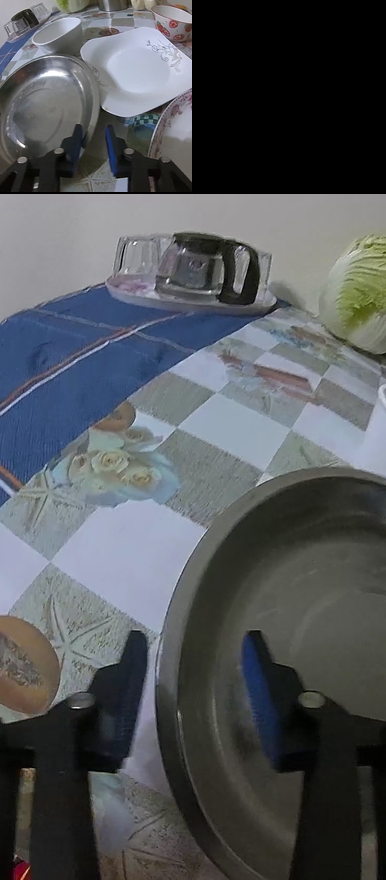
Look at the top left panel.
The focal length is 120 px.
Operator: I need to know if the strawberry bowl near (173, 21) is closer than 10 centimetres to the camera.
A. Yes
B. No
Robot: B.
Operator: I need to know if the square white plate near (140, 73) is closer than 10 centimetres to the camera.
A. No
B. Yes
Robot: A.
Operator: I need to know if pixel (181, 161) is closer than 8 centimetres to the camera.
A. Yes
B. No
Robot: B.
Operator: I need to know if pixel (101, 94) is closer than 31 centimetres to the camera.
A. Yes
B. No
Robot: A.
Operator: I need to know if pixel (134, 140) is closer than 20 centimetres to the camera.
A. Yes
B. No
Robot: A.
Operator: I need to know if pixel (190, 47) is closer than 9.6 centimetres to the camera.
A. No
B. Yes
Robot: A.
